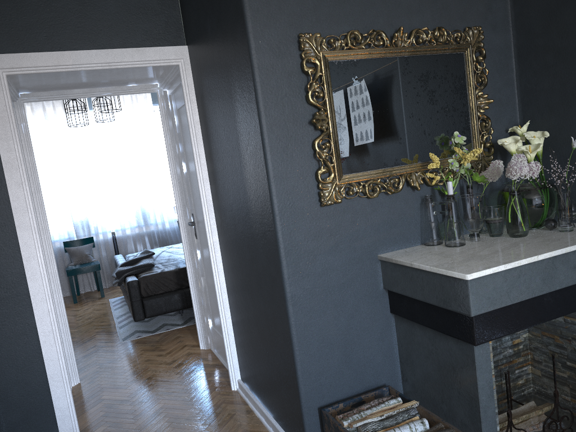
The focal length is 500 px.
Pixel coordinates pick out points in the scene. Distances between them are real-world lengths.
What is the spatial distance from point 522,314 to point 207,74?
6.61 feet

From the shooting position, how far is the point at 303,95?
224 centimetres

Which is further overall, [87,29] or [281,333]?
[87,29]

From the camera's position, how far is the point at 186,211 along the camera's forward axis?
4.11 meters

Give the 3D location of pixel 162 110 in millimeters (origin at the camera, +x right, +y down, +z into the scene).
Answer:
(-1005, -911, 4006)

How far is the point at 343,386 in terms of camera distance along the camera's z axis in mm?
2417

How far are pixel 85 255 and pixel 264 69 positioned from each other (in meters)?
5.58

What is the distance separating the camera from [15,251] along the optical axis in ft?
9.33

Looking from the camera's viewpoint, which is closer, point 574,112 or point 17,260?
point 574,112

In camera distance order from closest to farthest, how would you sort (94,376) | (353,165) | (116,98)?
(353,165) < (94,376) < (116,98)

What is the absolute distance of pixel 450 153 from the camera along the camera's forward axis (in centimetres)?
255

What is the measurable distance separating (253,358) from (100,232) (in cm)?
506

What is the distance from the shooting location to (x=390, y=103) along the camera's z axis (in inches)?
94.2

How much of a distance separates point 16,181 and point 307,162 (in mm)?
1697

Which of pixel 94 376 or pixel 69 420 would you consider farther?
pixel 94 376

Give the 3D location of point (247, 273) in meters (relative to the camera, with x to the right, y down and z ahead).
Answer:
(-0.23, 0.28, 2.78)

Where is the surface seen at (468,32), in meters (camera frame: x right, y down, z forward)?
(0.92, -0.97, 2.54)

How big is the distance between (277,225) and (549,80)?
5.20 ft

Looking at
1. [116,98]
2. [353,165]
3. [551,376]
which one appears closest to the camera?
[353,165]

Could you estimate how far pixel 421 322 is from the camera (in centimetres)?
226

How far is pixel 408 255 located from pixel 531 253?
1.72 ft

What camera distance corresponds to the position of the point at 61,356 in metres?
2.96

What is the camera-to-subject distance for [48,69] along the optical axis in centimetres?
284
